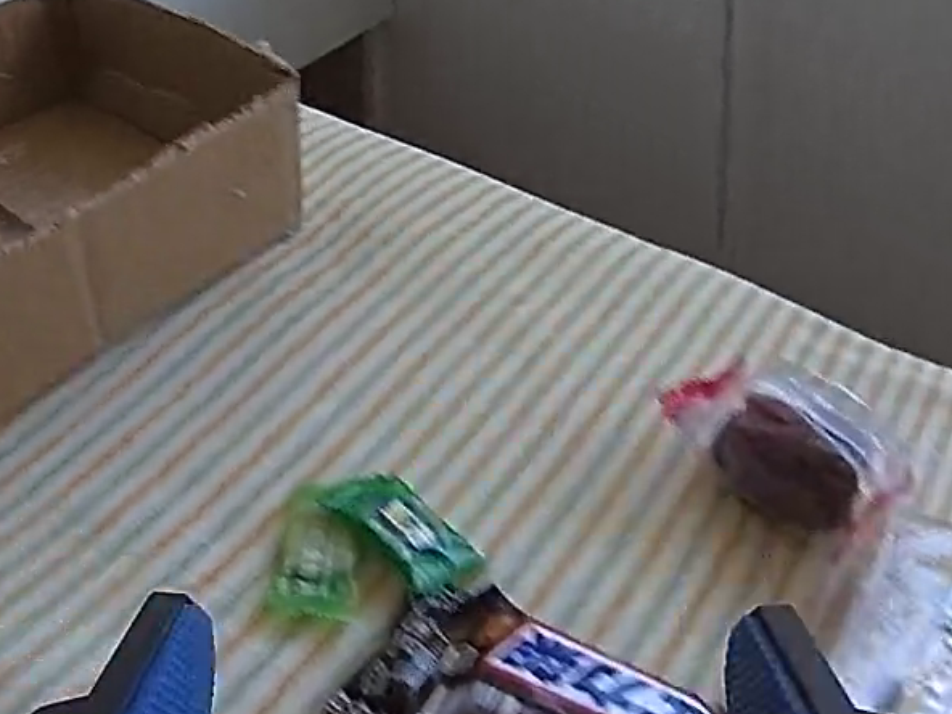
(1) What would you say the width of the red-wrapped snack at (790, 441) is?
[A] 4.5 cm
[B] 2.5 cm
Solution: A
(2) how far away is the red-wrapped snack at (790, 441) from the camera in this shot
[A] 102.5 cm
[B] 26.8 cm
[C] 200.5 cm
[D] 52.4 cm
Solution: B
